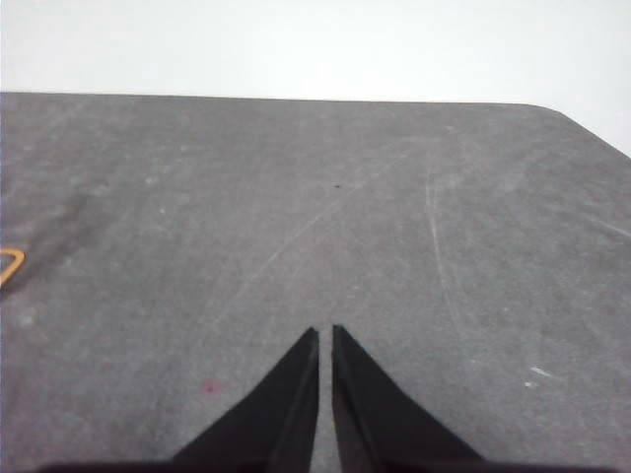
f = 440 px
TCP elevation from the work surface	0.12 meters
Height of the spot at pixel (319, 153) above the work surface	0.00 meters
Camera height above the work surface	0.21 meters
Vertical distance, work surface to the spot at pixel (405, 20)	0.12 meters
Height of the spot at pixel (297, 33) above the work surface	0.10 meters
